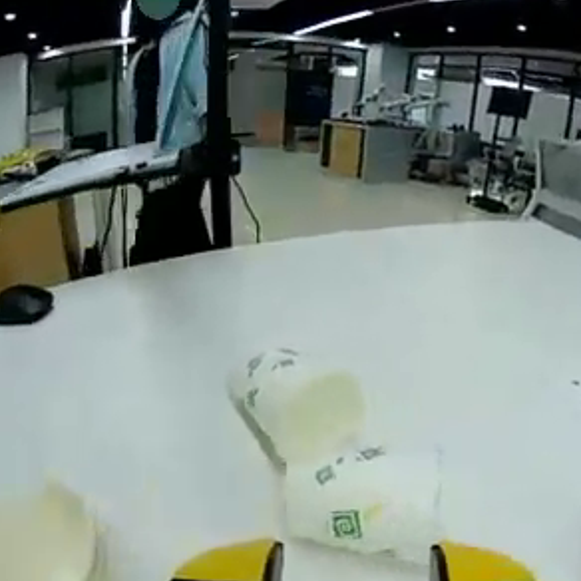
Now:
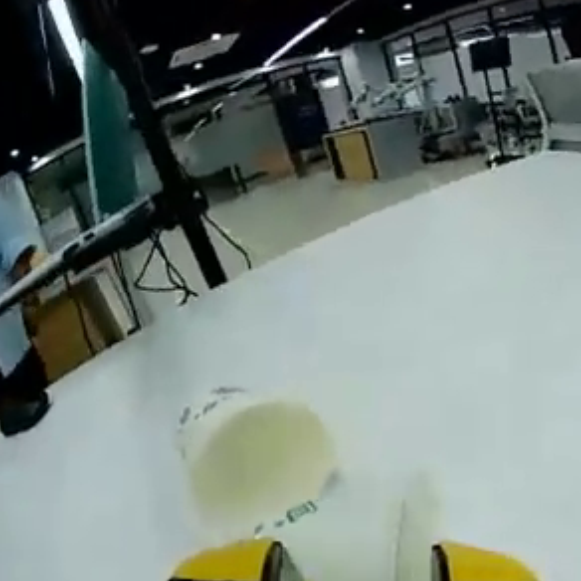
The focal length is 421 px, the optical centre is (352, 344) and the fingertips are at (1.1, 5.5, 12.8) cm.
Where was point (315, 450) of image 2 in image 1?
[356, 413]
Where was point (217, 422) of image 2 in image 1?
[305, 374]
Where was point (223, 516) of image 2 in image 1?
[293, 451]
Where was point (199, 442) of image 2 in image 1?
[286, 391]
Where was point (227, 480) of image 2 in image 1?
[302, 423]
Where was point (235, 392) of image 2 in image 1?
[299, 355]
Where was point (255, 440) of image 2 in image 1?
[325, 399]
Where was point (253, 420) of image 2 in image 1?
[332, 381]
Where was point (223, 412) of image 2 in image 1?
[308, 368]
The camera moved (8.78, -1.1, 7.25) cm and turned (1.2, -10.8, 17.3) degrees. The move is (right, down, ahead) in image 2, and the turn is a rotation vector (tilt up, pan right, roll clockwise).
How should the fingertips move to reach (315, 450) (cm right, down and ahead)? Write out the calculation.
Match in image 1: (356, 413)
Lens distortion: small
Corrected for the turn = (356, 413) rotated by (-1.2, 10.8, -17.3) degrees = (458, 407)
Shift in x = 458 − 315 = 143 px
Pixels from centre = 458 − 352 = 106 px
Depth = (focal length × move right − pixels from centre × move ahead) / shift = (421 × 8.78 − 106 × 7.25) / 143 = (3696.38 − 768.5) / 143 = 2927.88 / 143 = 20.5 cm
Right of the camera = (x − centre x) × depth / focal length = (315 − 352) × 20.5 / 421 = -1.8 cm
Down from the camera = (y − centre y) × depth / focal length = (450 − 344) × 20.5 / 421 = 5.2 cm
Offset = (right, down, depth) − fingertips = (-1.8, 5.2, 20.5) − (1.1, 5.5, 12.8) = (-2.9, -0.3, 7.7) cm
Would closing now pinch that exact spot? no
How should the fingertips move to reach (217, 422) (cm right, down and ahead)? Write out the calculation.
Match in image 1: (305, 374)
Lens distortion: small
Corrected for the turn = (305, 374) rotated by (-1.2, 10.8, -17.3) degrees = (396, 383)
Shift in x = 396 − 217 = 179 px
Pixels from centre = 396 − 352 = 44 px
Depth = (focal length × move right − pixels from centre × move ahead) / shift = (421 × 8.78 − 44 × 7.25) / 179 = (3696.38 − 319) / 179 = 3377.38 / 179 = 18.9 cm
Right of the camera ≈ -6.3 cm
Down from the camera ≈ 3.7 cm
Offset = (right, down, depth) − fingertips = (-6.3, 3.7, 18.9) − (1.1, 5.5, 12.8) = (-7.4, -1.8, 6.1) cm
Would closing now pinch that exact spot? no
